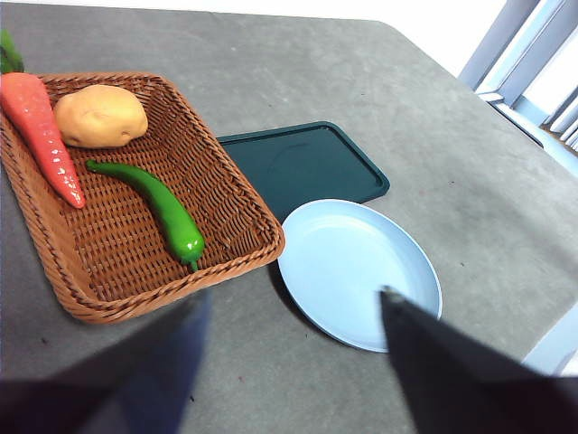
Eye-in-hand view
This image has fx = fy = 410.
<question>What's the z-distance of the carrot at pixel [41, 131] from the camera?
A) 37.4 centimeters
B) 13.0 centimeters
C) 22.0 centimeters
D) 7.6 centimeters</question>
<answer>A) 37.4 centimeters</answer>
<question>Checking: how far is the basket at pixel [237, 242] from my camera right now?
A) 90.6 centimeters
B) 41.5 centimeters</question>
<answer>B) 41.5 centimeters</answer>
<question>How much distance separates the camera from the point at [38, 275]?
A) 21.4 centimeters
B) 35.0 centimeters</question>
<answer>B) 35.0 centimeters</answer>
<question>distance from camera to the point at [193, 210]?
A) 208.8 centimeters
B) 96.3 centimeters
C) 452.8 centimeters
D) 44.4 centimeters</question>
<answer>D) 44.4 centimeters</answer>
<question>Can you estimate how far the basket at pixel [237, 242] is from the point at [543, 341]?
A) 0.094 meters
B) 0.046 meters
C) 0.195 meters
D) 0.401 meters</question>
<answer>D) 0.401 meters</answer>
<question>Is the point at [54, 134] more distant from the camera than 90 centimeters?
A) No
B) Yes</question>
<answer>A) No</answer>
